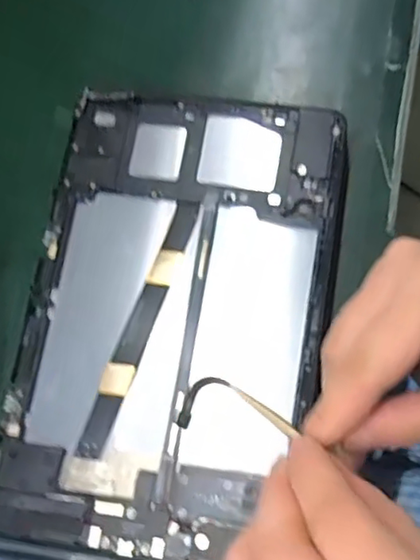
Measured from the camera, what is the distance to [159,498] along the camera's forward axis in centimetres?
28.4

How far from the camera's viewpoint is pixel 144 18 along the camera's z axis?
410 mm

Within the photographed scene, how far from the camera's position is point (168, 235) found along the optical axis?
1.093ft

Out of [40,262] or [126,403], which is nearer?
[126,403]

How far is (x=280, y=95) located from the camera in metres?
0.385

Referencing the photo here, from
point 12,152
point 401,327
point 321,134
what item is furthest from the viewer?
point 12,152

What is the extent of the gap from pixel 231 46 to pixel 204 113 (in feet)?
0.234

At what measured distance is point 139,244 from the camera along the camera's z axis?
1.090 feet

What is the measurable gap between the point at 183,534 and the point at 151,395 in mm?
69

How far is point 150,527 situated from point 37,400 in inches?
3.39

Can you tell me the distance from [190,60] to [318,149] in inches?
4.58

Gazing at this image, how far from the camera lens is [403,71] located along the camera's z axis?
37.0cm

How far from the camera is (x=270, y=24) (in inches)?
15.72

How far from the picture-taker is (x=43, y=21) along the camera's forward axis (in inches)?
16.36

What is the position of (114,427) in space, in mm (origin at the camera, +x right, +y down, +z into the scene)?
(-47, 74, 302)

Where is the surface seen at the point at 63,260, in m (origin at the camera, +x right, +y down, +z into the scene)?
(-0.076, -0.009, 0.336)

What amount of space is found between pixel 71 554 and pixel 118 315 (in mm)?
119

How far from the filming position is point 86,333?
321mm

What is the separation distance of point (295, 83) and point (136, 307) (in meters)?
0.172

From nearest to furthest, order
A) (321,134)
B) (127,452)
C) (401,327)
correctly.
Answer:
(401,327)
(127,452)
(321,134)

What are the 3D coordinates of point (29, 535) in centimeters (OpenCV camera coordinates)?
(-8.6, 12.2, 28.9)

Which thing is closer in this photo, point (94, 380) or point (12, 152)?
point (94, 380)

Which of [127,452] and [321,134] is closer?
[127,452]
